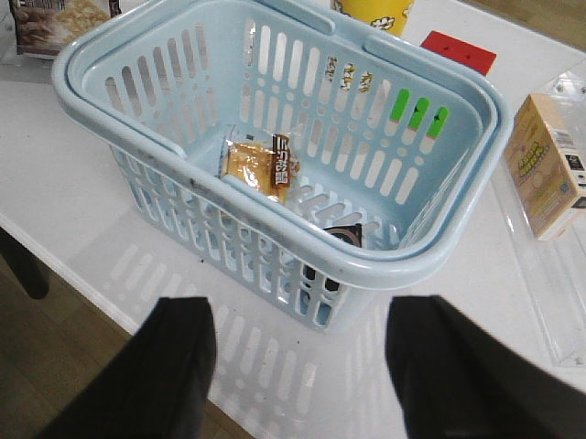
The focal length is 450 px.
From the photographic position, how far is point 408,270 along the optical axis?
0.26 metres

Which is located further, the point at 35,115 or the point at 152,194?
the point at 35,115

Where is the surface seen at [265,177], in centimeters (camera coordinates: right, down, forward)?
(-2.5, -3.2, 46.1)

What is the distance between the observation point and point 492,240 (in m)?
0.51

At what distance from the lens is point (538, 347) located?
43.4 cm

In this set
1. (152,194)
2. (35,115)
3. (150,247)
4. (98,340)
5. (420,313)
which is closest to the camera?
(420,313)

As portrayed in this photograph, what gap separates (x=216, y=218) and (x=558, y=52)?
68.3 centimetres

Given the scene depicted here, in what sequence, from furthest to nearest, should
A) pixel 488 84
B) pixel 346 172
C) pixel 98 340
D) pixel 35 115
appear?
pixel 98 340
pixel 35 115
pixel 346 172
pixel 488 84

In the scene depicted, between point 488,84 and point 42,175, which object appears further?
point 42,175

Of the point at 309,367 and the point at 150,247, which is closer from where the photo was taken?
the point at 309,367

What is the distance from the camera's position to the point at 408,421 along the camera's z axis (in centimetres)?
9.4

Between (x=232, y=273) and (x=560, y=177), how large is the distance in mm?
348

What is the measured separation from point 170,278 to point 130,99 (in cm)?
17.4

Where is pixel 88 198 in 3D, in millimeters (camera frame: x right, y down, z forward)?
(-217, -11, 488)

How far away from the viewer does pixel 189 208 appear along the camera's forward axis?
369 mm

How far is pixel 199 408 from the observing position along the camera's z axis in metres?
0.09

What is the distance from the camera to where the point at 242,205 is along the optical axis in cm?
27.4

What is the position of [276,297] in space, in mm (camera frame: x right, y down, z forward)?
(-13, 81, 409)

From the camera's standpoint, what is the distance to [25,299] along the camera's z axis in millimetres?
1203

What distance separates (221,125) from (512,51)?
50.4 cm

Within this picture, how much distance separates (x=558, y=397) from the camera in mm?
70

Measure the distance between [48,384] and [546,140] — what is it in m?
1.15

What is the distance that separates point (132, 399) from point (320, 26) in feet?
1.28
